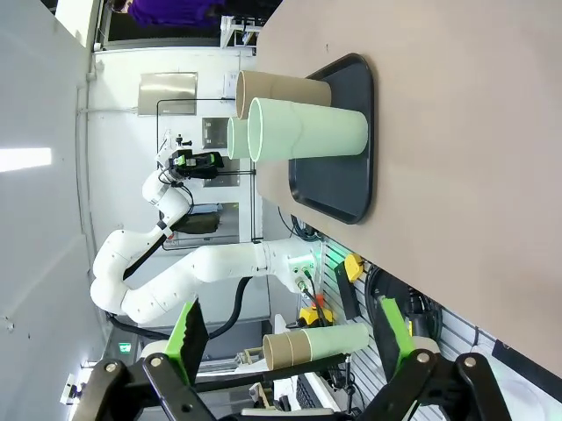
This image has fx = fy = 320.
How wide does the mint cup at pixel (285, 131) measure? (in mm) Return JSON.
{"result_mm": 72}
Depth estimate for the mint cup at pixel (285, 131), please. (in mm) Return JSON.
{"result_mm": 389}
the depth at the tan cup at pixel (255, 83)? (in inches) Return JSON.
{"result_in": 18.8}
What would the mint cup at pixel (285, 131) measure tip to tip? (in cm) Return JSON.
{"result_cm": 17.2}
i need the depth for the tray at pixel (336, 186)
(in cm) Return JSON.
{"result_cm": 53.8}
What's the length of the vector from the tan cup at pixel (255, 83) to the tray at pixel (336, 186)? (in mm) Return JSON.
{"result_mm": 219}
